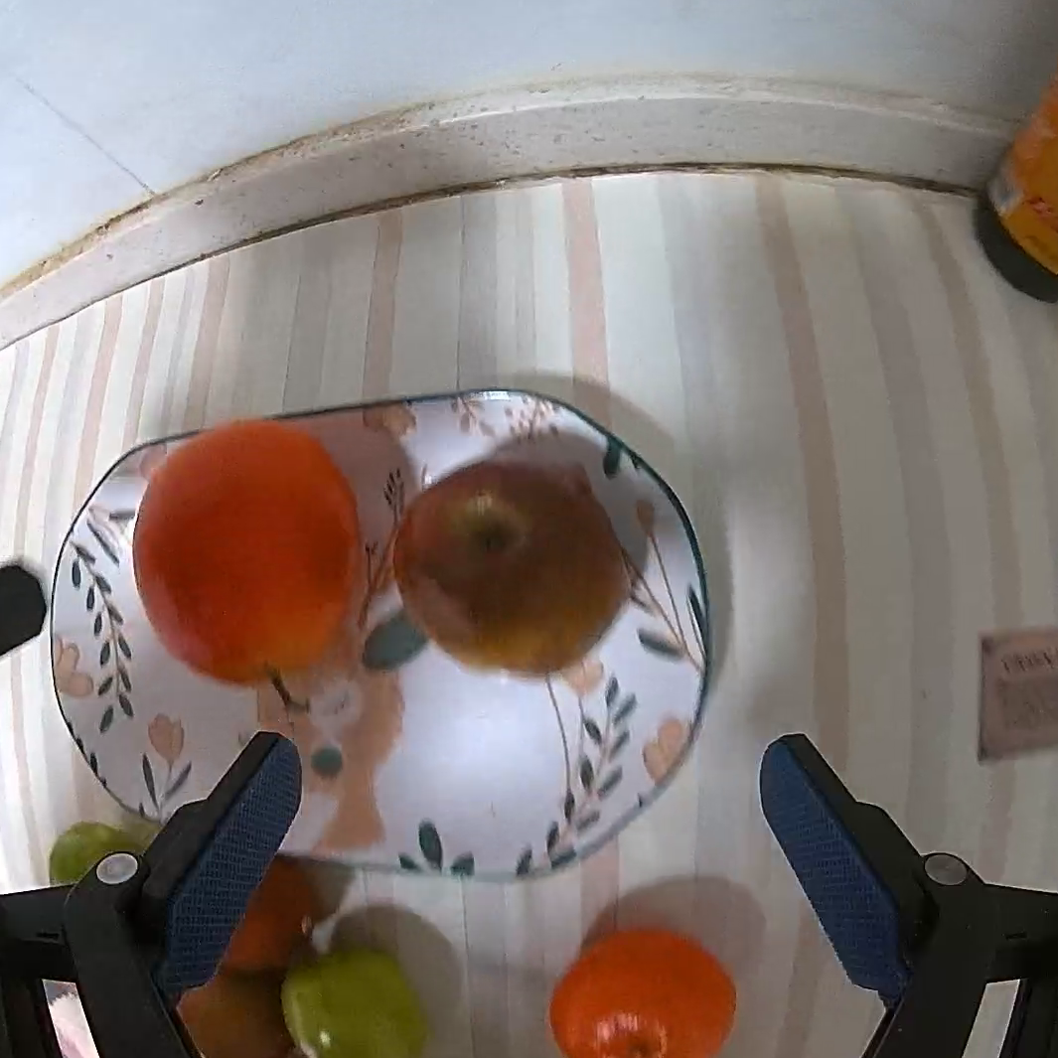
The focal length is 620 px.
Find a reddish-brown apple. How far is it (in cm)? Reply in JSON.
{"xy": [508, 566], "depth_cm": 15.0}
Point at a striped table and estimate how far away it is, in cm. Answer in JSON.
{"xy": [831, 391], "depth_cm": 20.0}
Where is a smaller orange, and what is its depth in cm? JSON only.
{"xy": [642, 1002], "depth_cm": 15.1}
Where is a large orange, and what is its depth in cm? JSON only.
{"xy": [244, 547], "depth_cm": 15.6}
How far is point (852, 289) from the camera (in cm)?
20.1
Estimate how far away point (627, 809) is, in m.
0.171
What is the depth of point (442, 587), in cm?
15.3
